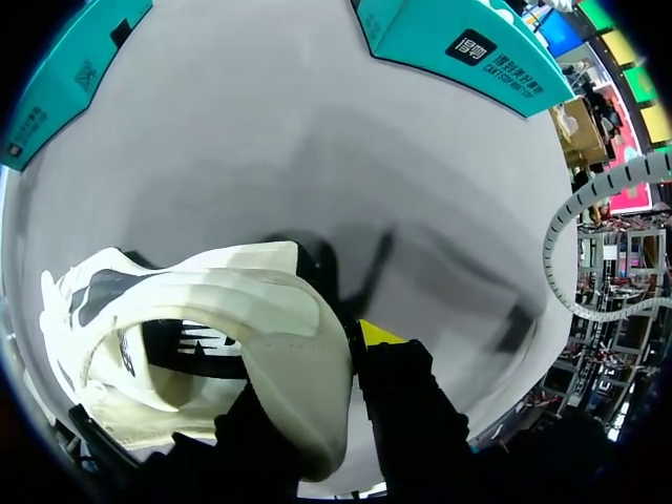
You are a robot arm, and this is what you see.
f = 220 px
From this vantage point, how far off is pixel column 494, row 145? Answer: Measured from the camera, pixel column 494, row 145 is 0.243 m away.
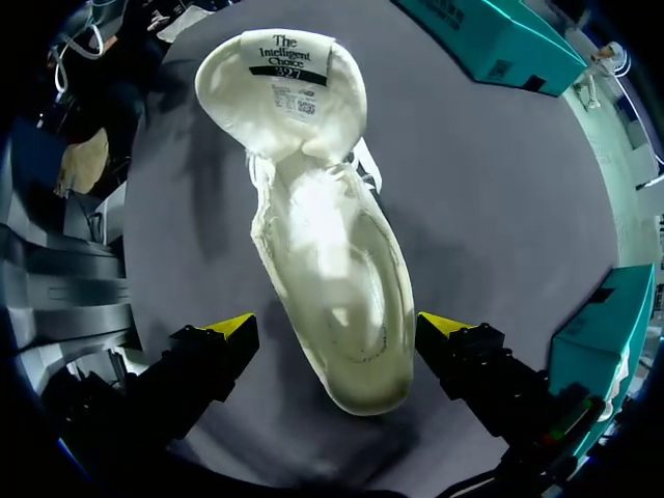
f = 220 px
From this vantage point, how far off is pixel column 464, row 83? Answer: Measured from the camera, pixel column 464, row 83 is 0.226 m away.
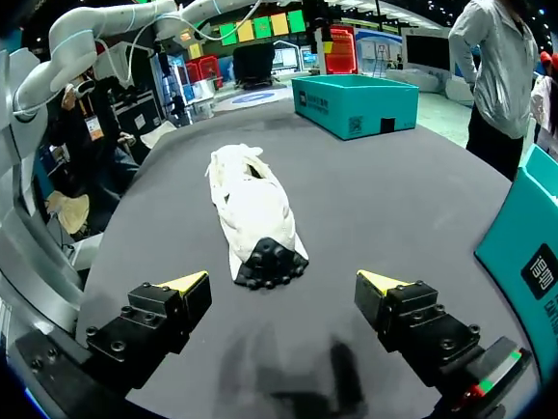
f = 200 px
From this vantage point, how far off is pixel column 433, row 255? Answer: Measured from the camera, pixel column 433, row 255 is 0.207 m away.
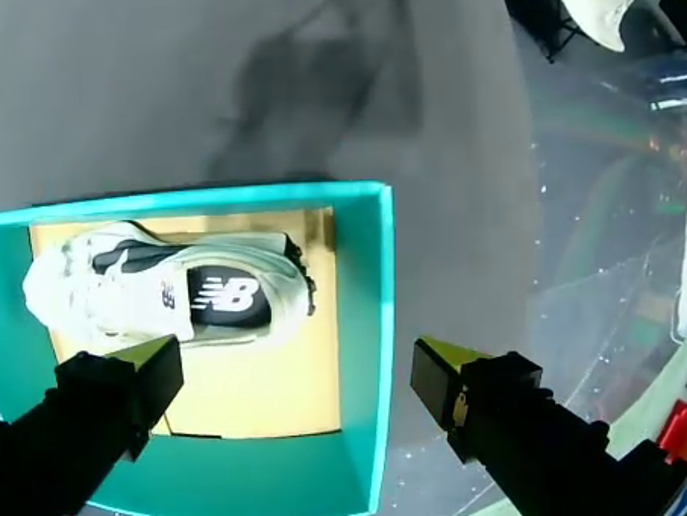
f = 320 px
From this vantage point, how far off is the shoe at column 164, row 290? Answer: Measured from the camera, the shoe at column 164, row 290 is 0.206 m away.
